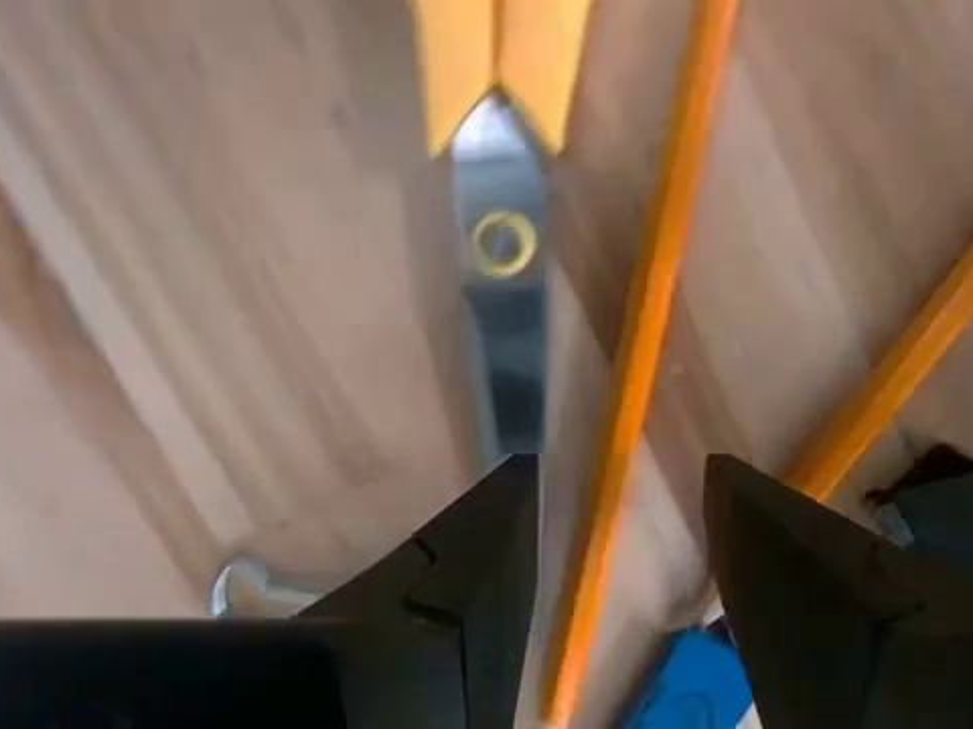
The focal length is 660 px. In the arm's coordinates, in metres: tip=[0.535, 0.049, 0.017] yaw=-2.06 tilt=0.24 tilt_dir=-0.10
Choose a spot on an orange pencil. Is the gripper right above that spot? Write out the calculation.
Orange pencil: at (643, 347)
Going straight down, the gripper lands at: (633, 465)
Offset right in the image ≈ 0.001 m
Offset up in the image ≈ 0.021 m
Image right, in the arm's axes = (cos(yaw), sin(yaw)) = (cos(-2.06), sin(-2.06)) = (-0.470, -0.883)
Image up, in the arm's axes = (-sin(yaw), cos(yaw)) = (0.883, -0.470)
Move = offset right × image right + offset up × image up = 0.001 × (-0.470, -0.883) + 0.021 × (0.883, -0.470) = (0.018, -0.011) m
New position = tip + move = (0.535, 0.049) + (0.018, -0.011) = (0.553, 0.038) m
Length of the move = √(0.018² + (-0.011)²) = 0.021 m
Lined up (within 0.02 m)? 0.021 ≥ 0.02, so no
